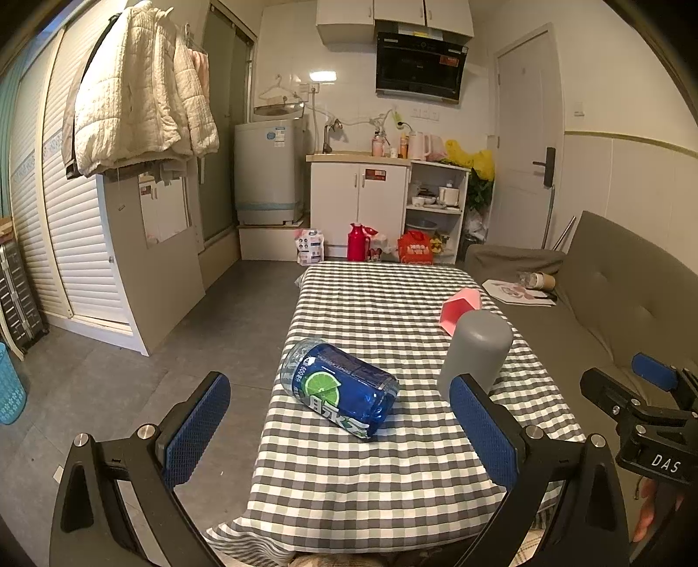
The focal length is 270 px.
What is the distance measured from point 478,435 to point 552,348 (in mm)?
887

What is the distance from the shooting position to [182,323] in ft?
4.159

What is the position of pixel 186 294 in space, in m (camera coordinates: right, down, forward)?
(-0.852, -0.024, 1.331)

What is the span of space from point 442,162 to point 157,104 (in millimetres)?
1955

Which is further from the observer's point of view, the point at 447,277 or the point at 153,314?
the point at 153,314

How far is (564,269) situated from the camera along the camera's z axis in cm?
94.8

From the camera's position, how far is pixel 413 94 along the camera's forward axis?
1761 millimetres

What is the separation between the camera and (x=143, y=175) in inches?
33.05

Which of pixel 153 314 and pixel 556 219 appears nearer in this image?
pixel 153 314

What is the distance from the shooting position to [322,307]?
1.538 feet

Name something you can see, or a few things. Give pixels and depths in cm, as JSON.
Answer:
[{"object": "cup", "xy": [476, 351], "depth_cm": 24.6}]

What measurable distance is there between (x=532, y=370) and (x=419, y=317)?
0.216 meters

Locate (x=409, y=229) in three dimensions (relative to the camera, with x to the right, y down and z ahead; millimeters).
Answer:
(562, -552, 2040)

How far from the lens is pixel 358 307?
477 mm

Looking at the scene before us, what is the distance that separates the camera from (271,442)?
23.9cm

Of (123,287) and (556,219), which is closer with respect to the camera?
(123,287)

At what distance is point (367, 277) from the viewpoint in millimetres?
586

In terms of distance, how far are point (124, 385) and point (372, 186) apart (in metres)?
1.947
